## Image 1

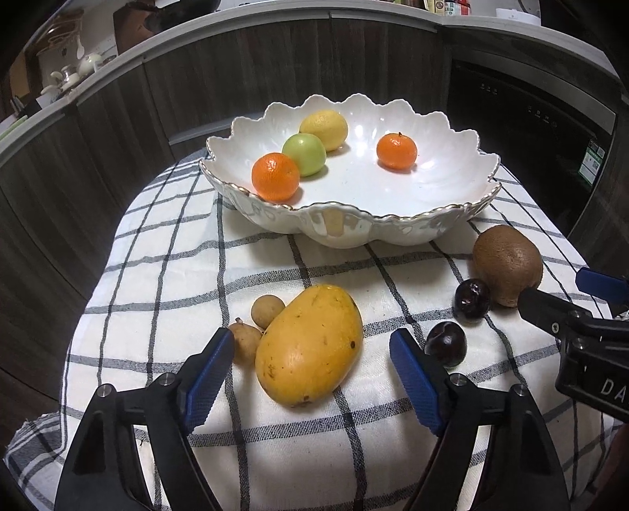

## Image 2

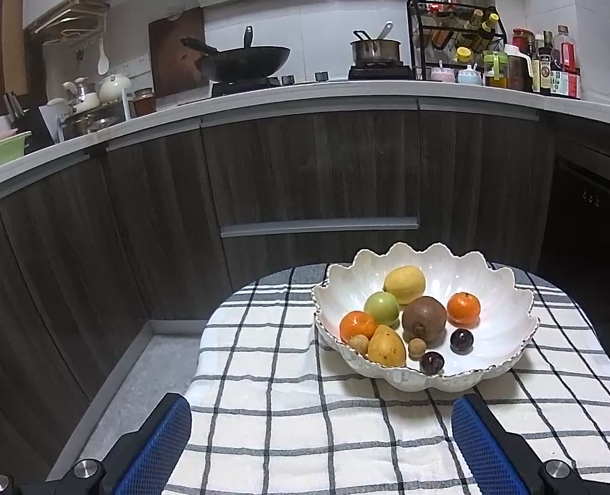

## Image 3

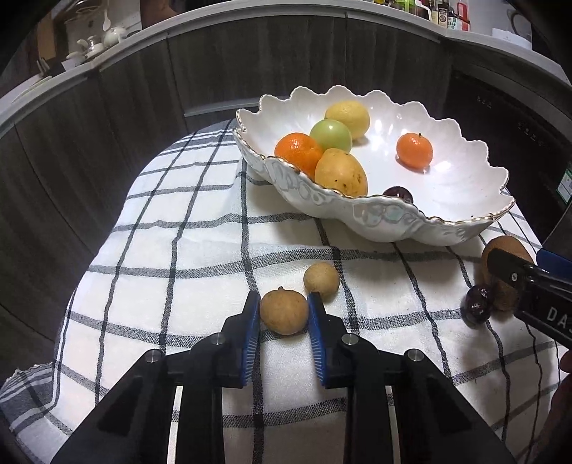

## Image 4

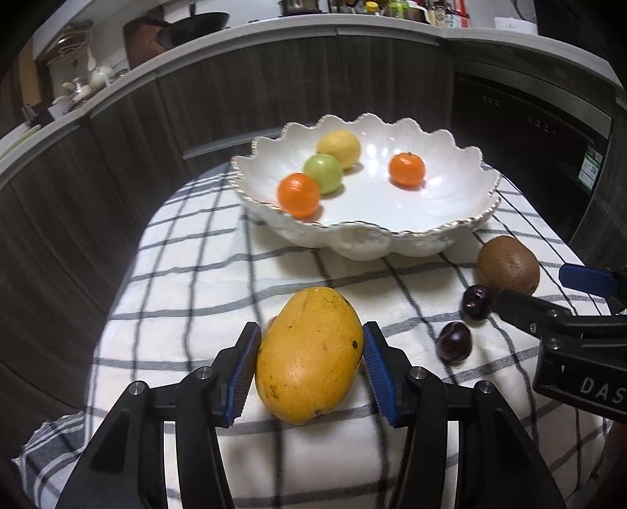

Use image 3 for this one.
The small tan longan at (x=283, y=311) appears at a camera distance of eleven centimetres.
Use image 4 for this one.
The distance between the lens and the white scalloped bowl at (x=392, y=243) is fifteen centimetres.
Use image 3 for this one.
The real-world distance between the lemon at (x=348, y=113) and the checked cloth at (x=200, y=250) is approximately twenty-two centimetres.
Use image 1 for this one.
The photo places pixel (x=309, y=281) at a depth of seventeen centimetres.
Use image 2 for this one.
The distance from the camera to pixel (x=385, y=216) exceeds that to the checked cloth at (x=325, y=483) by seventy-two centimetres.
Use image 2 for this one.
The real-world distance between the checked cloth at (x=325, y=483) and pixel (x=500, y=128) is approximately ninety-three centimetres.
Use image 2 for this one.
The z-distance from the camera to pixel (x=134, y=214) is one hundred six centimetres.
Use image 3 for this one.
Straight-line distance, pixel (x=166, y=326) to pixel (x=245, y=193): fourteen centimetres.
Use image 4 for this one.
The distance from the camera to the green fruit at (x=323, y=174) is twenty-five centimetres.
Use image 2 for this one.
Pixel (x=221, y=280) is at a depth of one hundred thirteen centimetres.
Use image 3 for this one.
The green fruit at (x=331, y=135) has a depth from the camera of twenty centimetres.
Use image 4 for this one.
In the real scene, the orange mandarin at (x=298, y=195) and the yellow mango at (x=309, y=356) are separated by seventeen centimetres, point to point.
